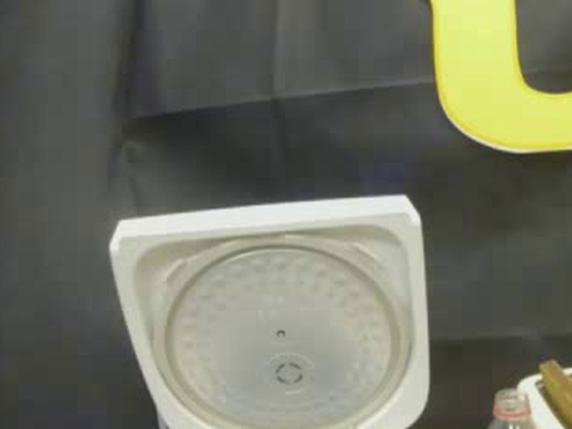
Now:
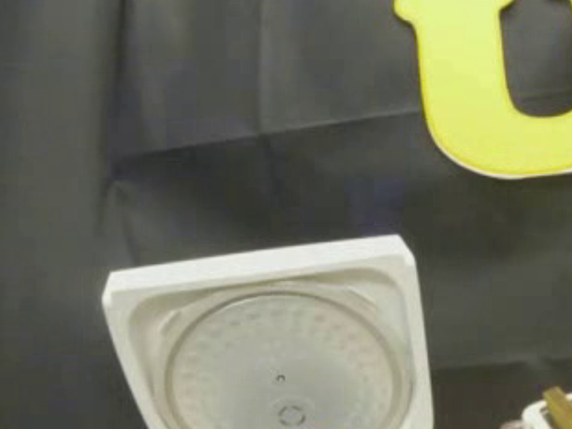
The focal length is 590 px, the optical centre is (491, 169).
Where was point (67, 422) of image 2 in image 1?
[64, 380]
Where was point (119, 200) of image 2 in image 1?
[129, 160]
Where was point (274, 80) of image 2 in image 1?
[290, 47]
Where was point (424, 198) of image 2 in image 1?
[432, 169]
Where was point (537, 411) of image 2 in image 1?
[533, 383]
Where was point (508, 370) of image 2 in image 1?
[506, 343]
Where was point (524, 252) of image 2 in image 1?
[528, 226]
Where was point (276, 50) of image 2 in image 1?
[294, 20]
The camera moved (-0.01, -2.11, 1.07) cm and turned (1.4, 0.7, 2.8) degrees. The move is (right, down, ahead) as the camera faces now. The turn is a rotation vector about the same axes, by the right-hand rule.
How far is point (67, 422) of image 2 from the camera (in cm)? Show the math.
Same point in image 1: (64, 380)
Lens distortion: too large to triangulate
Estimated depth: about 61.8 cm
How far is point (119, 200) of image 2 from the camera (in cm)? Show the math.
Same point in image 1: (129, 160)
Lens distortion: too large to triangulate
Estimated depth: about 83.6 cm
